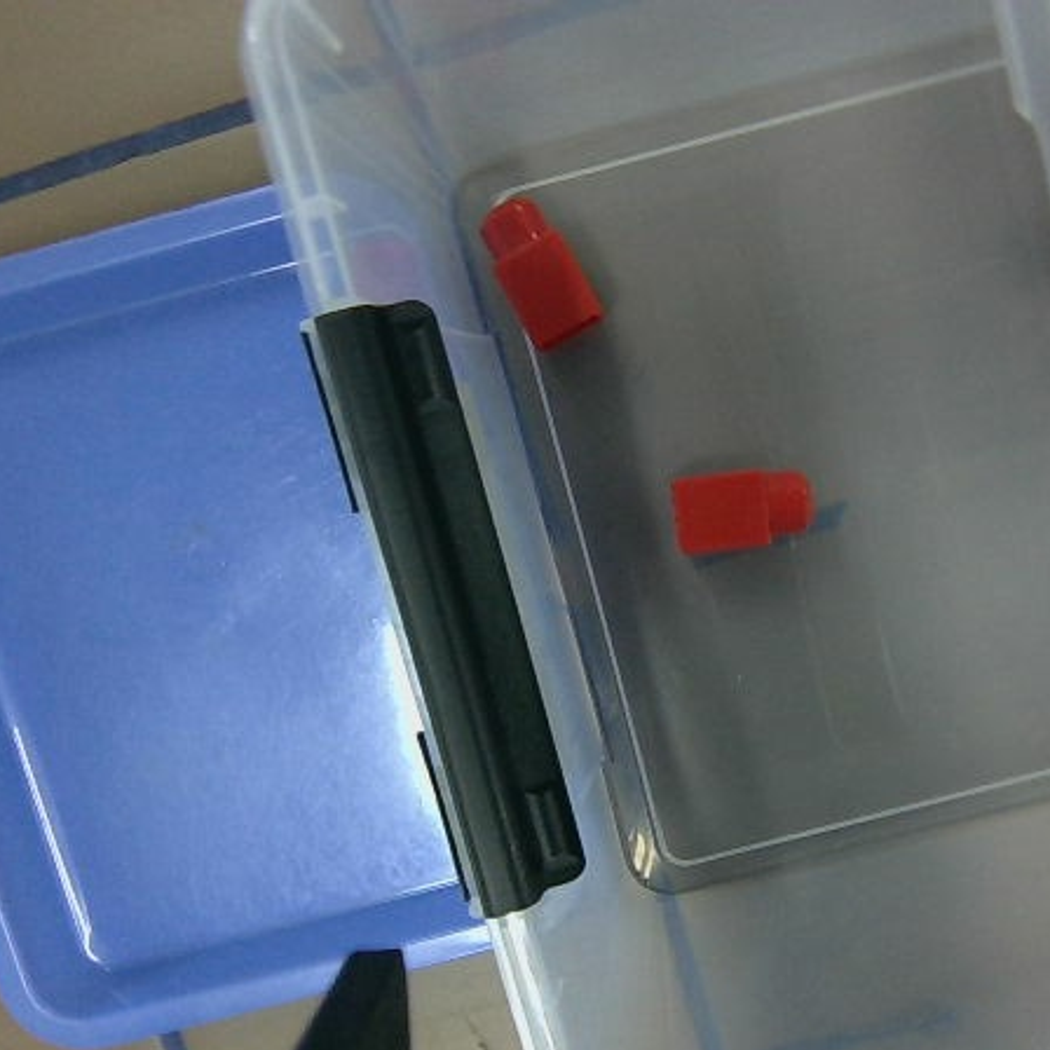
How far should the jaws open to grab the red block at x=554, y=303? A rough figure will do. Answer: 0.03 m
